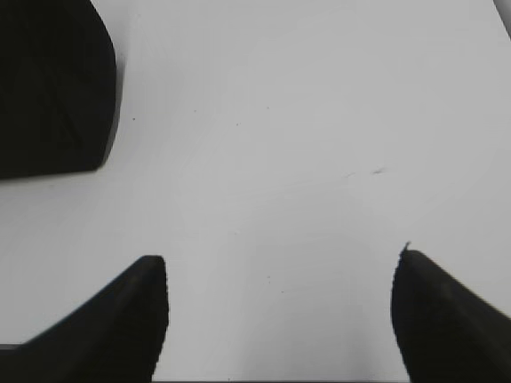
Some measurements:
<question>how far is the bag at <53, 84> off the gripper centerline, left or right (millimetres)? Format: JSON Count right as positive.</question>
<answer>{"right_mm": -164}</answer>
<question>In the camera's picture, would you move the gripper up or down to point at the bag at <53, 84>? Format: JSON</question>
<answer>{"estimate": "up"}</answer>
